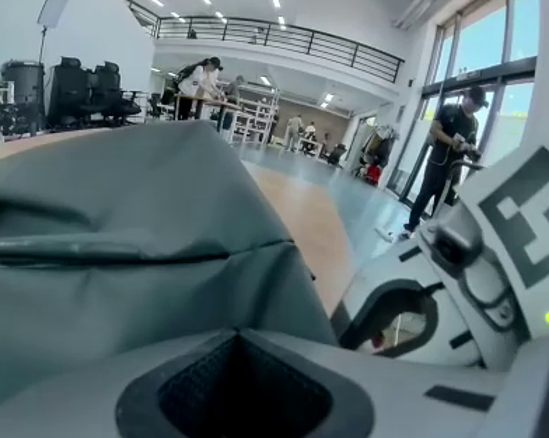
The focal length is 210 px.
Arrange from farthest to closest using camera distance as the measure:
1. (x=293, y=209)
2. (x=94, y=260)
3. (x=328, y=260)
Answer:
(x=293, y=209)
(x=328, y=260)
(x=94, y=260)

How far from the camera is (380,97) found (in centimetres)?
509.2

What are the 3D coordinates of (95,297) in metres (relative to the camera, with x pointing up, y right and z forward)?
(-0.051, -0.111, 0.098)

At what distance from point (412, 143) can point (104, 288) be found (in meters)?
5.591

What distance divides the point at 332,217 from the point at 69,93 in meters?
3.601

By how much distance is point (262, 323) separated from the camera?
115 mm

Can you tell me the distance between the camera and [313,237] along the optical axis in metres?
0.365

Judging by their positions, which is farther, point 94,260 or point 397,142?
point 397,142

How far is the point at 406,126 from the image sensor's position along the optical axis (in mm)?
4437

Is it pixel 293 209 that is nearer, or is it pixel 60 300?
pixel 60 300

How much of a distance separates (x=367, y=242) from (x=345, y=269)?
1.742m

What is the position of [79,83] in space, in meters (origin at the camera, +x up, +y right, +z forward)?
(2.031, -2.688, 1.905)

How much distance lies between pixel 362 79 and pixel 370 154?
6.989 feet

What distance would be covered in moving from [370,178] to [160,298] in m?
5.530

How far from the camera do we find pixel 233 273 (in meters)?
0.123

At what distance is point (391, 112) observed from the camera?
5.051 metres

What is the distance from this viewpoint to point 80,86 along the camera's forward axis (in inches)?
76.74

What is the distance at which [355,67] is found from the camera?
4.994 meters

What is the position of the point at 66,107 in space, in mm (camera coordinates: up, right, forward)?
(1639, -2810, 1856)

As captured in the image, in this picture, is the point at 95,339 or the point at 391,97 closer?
the point at 95,339

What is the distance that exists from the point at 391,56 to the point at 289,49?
2.825m

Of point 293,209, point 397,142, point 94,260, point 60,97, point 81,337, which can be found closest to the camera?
point 81,337

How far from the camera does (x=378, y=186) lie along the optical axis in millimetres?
4913
